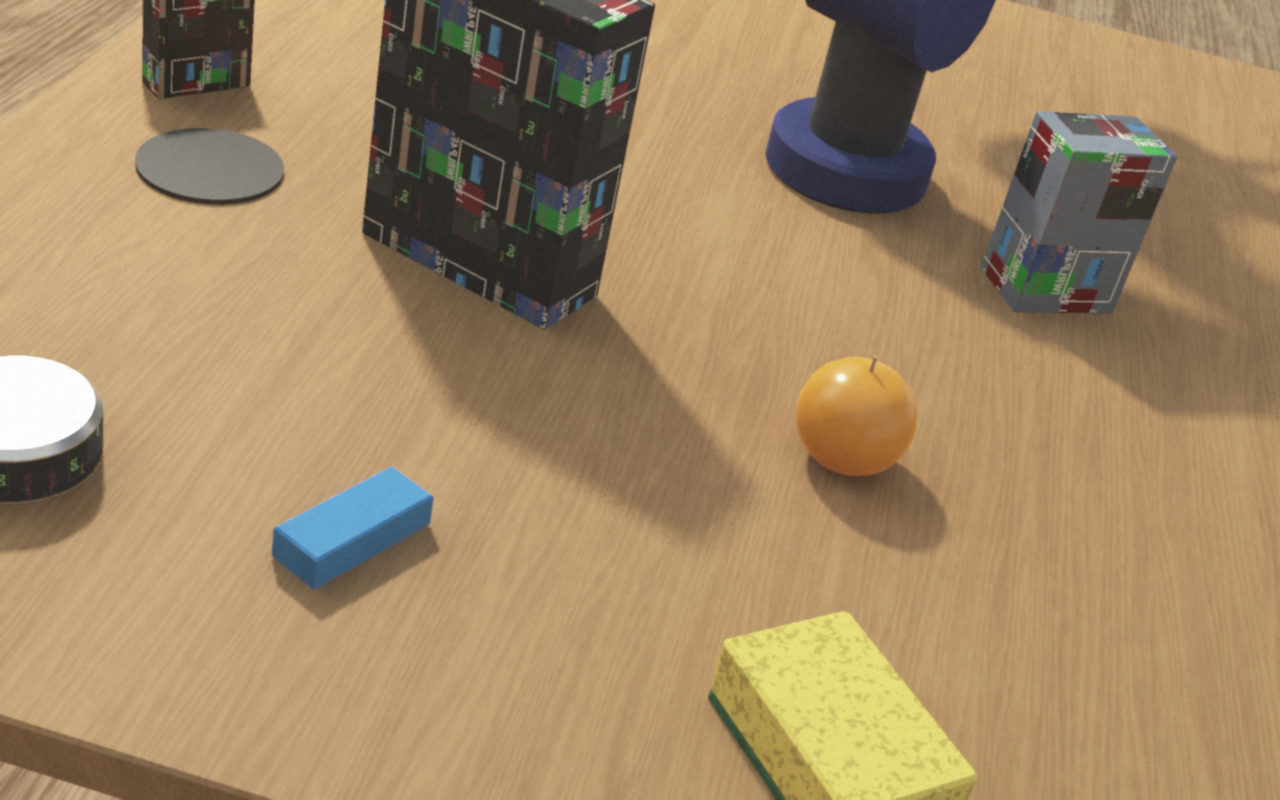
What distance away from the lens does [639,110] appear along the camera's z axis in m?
1.307

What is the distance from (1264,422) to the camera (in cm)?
110.0

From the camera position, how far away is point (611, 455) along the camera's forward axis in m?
0.941

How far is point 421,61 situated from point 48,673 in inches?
17.11

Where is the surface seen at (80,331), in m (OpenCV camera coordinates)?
(-0.318, -0.039, 0.943)

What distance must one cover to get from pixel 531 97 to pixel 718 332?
20.4cm

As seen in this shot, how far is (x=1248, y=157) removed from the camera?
1454 mm

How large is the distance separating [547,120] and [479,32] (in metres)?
0.065

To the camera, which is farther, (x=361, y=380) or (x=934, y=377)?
(x=934, y=377)

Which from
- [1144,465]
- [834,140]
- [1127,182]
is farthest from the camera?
[834,140]

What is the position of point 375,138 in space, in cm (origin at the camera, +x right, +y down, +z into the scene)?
(-16.6, -16.4, 104.1)

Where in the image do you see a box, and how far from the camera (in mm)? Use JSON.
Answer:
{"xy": [1076, 212], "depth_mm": 1115}

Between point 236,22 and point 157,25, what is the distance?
0.058 metres

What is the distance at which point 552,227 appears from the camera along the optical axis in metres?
0.992

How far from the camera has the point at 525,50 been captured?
94.8 centimetres

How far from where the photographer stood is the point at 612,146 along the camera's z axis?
99.4 cm

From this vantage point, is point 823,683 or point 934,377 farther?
point 934,377

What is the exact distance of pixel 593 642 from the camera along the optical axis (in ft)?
2.677
